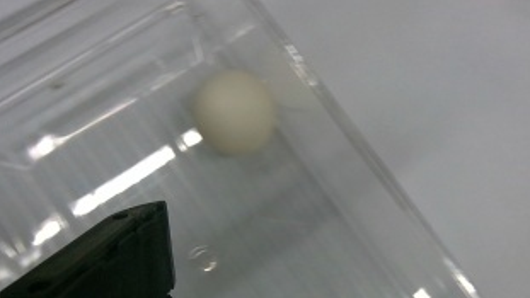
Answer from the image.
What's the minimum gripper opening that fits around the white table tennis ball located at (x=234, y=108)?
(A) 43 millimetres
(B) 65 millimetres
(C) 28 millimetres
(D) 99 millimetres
A
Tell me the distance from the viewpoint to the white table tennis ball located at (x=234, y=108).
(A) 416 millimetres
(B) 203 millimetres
B
